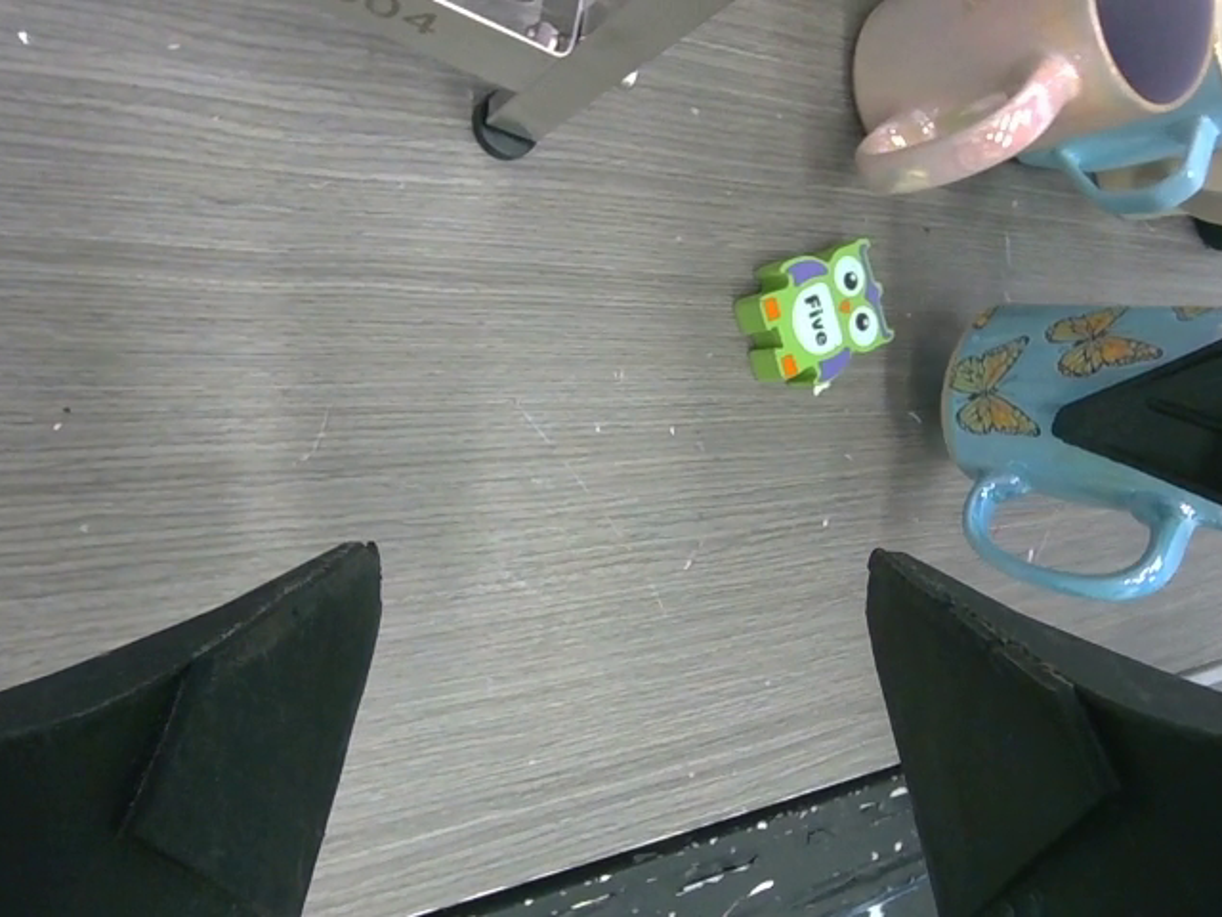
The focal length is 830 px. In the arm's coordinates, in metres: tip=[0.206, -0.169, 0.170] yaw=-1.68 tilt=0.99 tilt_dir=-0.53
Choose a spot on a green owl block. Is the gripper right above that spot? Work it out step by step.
Green owl block: pixel (816, 316)
Going straight down, the gripper lands at: (387, 512)
Error right in the image ≈ 0.174 m
Error up in the image ≈ 0.079 m
Image right, in the arm's axes = (cos(yaw), sin(yaw)) = (cos(-1.68), sin(-1.68)) = (-0.109, -0.994)
Image up, in the arm's axes = (-sin(yaw), cos(yaw)) = (0.994, -0.109)
Move = error right × image right + error up × image up = 0.174 × (-0.109, -0.994) + 0.079 × (0.994, -0.109) = (0.060, -0.182) m
Target = tip + move = (0.206, -0.169) + (0.060, -0.182) = (0.266, -0.351) m
Distance to move = √(0.060² + (-0.182)²) = 0.192 m
Lined up (within 0.02 m)? 0.192 ≥ 0.02, so no
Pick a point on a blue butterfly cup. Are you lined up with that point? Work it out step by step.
Blue butterfly cup: pixel (1049, 392)
Going straight down, the gripper lands at: (387, 512)
Error right in the image ≈ 0.236 m
Error up in the image ≈ 0.045 m
Image right, in the arm's axes = (cos(yaw), sin(yaw)) = (cos(-1.68), sin(-1.68)) = (-0.109, -0.994)
Image up, in the arm's axes = (-sin(yaw), cos(yaw)) = (0.994, -0.109)
Move = error right × image right + error up × image up = 0.236 × (-0.109, -0.994) + 0.045 × (0.994, -0.109) = (0.019, -0.239) m
Target = tip + move = (0.206, -0.169) + (0.019, -0.239) = (0.225, -0.408) m
Distance to move = √(0.019² + (-0.239)²) = 0.240 m
Lined up (within 0.02 m)? 0.240 ≥ 0.02, so no
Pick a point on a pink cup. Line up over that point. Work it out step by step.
Pink cup: pixel (991, 77)
Going straight down, the gripper lands at: (387, 512)
Error right in the image ≈ 0.207 m
Error up in the image ≈ 0.166 m
Image right, in the arm's axes = (cos(yaw), sin(yaw)) = (cos(-1.68), sin(-1.68)) = (-0.109, -0.994)
Image up, in the arm's axes = (-sin(yaw), cos(yaw)) = (0.994, -0.109)
Move = error right × image right + error up × image up = 0.207 × (-0.109, -0.994) + 0.166 × (0.994, -0.109) = (0.142, -0.224) m
Target = tip + move = (0.206, -0.169) + (0.142, -0.224) = (0.348, -0.393) m
Distance to move = √(0.142² + (-0.224)²) = 0.265 m
Lined up already (within 0.02 m)? 0.265 ≥ 0.02, so no
